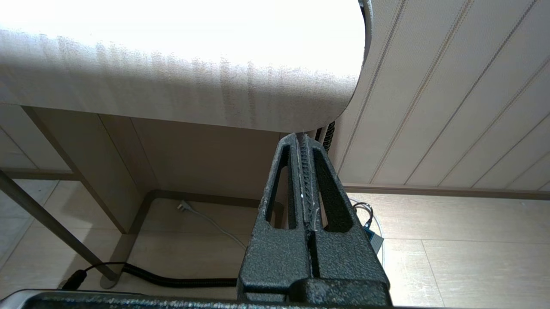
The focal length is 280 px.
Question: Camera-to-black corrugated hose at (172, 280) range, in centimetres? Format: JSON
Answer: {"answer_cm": 70.6}

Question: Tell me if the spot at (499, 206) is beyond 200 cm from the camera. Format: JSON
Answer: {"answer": false}

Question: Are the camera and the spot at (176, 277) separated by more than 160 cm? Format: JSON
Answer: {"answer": false}

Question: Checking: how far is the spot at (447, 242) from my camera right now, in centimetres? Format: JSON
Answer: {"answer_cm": 84.8}

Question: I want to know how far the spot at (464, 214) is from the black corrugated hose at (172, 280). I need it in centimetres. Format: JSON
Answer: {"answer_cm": 90.5}

